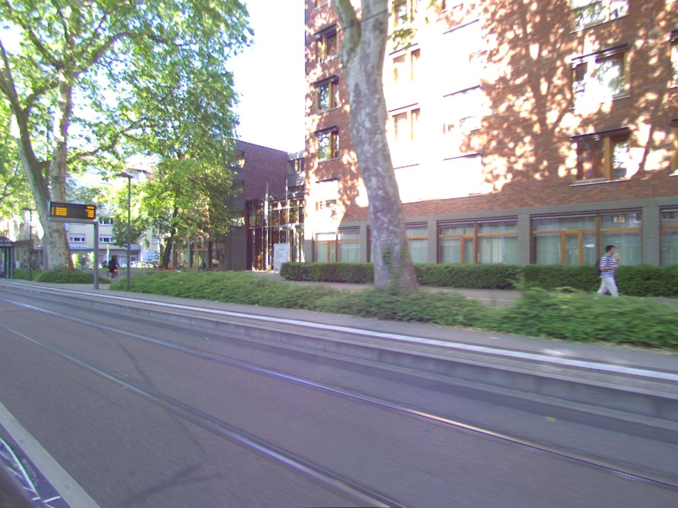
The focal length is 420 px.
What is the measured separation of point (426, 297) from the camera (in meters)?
8.23

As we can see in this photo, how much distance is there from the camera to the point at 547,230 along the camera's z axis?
1767 centimetres

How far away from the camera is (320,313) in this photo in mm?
9669

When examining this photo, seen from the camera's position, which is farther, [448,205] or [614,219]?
[448,205]

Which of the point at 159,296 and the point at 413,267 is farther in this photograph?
the point at 159,296

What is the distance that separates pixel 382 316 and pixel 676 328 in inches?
187

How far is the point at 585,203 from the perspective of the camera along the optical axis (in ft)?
53.4

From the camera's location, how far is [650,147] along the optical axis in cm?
1484

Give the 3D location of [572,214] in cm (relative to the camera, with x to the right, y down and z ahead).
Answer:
(931, -154, 1658)

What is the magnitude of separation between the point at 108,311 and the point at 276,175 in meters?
37.9

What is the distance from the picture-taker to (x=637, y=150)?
15110 millimetres

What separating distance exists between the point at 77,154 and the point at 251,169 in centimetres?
1969

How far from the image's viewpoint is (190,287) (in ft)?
45.4

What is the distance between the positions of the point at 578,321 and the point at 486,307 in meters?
1.88

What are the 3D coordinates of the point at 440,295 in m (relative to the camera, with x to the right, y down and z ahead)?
(1.96, 0.78, 8.16)

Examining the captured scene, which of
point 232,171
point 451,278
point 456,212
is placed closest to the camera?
point 451,278

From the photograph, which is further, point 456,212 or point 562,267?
point 456,212

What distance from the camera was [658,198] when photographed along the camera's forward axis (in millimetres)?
14690

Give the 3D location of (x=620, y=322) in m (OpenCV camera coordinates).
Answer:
(3.96, 0.94, 5.83)

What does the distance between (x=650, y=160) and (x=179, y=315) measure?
16.3 m

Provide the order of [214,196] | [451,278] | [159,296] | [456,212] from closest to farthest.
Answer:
[159,296] → [451,278] → [456,212] → [214,196]

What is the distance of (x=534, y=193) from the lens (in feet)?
57.6

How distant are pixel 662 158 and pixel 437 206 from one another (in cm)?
903
